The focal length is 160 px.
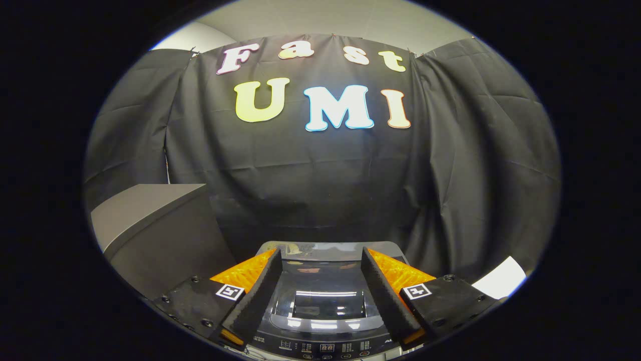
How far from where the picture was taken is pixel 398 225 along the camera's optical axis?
3.114ft

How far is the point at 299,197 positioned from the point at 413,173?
66.7cm

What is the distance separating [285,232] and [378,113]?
926 millimetres

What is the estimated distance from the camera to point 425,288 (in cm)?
6.2

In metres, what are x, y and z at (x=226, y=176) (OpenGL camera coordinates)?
(-0.538, 0.069, -0.784)

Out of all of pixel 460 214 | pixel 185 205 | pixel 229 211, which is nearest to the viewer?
pixel 185 205

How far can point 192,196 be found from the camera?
0.222m

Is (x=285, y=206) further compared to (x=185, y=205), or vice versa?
(x=285, y=206)

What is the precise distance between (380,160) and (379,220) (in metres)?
0.397

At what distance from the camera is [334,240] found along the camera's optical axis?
0.914m

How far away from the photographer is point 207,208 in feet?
0.863

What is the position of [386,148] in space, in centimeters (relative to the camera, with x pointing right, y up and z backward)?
(33.4, 24.2, -81.9)

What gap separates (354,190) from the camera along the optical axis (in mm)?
850

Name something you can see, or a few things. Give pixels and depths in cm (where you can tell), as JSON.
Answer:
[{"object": "control panel", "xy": [325, 347]}, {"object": "black cloth wall", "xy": [320, 190], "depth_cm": 83.6}, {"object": "washing machine", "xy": [320, 321]}]

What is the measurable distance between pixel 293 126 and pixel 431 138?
0.758m

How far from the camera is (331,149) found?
79.6cm

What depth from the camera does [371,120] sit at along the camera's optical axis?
0.779 metres

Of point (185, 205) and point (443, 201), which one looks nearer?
point (185, 205)
